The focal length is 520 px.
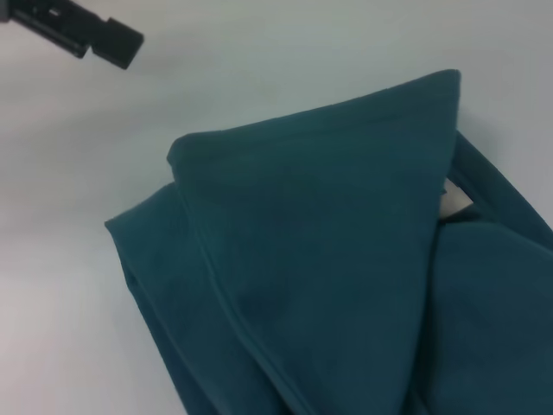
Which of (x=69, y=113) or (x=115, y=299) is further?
(x=69, y=113)

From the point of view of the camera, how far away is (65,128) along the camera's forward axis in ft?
1.145

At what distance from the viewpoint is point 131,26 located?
0.411 m

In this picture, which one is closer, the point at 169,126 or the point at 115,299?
the point at 115,299

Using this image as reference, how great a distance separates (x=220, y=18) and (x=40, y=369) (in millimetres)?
293

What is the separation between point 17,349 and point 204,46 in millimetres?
251

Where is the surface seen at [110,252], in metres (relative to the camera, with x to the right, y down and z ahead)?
(-0.096, 0.023, 0.296)

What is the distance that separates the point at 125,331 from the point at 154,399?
3.9 cm

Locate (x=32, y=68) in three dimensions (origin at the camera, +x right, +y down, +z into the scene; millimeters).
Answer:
(-179, -102, 380)

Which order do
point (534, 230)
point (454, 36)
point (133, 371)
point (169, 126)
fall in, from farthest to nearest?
1. point (454, 36)
2. point (169, 126)
3. point (534, 230)
4. point (133, 371)

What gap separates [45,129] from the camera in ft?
1.141

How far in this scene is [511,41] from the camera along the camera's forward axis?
427 mm

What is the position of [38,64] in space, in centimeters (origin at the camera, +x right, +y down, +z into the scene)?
(-17.6, -10.5, 38.2)

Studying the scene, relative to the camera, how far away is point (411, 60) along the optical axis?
15.97 inches

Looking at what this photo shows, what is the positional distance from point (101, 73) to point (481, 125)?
0.273 meters

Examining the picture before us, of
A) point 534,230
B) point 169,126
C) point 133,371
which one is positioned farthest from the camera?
point 169,126

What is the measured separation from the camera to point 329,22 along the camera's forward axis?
0.428 m

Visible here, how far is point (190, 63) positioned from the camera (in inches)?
15.41

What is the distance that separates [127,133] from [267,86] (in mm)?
105

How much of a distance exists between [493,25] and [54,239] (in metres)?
0.375

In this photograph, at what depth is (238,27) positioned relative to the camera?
1.372 ft

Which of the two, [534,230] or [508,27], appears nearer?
[534,230]

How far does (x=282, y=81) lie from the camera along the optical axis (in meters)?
0.383
